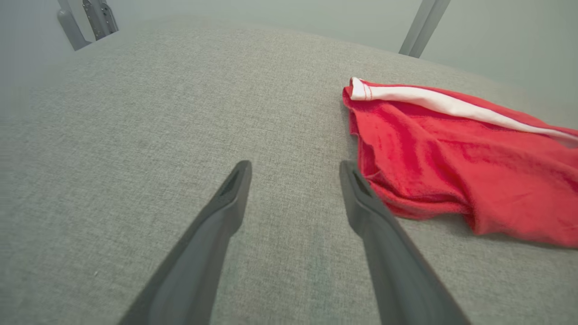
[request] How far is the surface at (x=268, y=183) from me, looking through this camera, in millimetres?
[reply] 155 mm.
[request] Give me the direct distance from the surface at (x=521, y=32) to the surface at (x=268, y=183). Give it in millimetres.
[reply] 824 mm.
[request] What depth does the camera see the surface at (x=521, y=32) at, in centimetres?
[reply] 55.3 cm.
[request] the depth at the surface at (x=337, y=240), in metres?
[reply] 0.137 m.
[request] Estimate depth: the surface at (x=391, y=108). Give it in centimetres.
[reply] 18.8 cm.
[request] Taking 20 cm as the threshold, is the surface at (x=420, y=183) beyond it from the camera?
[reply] No.
